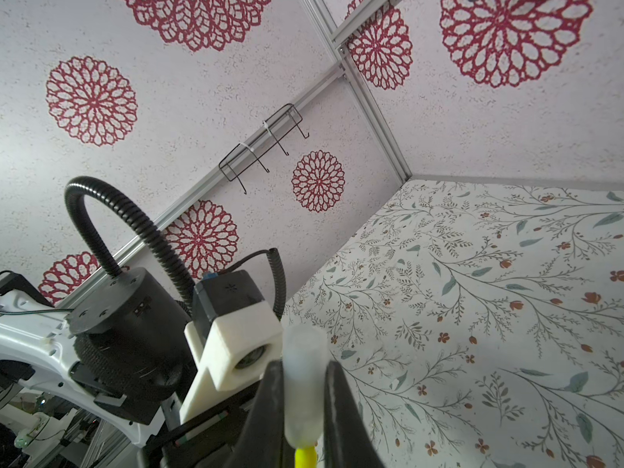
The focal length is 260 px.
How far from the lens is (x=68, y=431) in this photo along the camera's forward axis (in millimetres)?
1000

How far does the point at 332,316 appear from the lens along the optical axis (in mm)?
588

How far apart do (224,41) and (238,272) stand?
26.97 inches

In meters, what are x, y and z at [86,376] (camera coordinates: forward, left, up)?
(0.231, 0.202, -0.119)

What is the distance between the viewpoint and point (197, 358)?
13.6 centimetres

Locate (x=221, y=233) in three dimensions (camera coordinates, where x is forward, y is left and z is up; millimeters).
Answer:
(719, 252, 2)

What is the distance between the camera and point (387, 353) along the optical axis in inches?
17.47

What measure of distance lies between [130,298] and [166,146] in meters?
0.57

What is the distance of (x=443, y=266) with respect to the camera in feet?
1.64

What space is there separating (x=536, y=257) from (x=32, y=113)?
976 millimetres

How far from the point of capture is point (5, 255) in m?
0.56

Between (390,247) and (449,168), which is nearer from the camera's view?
(390,247)

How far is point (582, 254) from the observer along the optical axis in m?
0.37

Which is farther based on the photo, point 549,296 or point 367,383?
point 367,383

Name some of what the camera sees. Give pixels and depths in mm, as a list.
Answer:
- whitish translucent pen cap [304,376]: 87 mm

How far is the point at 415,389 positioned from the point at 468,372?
2.91 inches

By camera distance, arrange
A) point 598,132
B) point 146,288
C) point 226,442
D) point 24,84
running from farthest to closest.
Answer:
point 24,84 > point 598,132 > point 146,288 > point 226,442

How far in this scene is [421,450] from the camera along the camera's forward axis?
32.6 cm
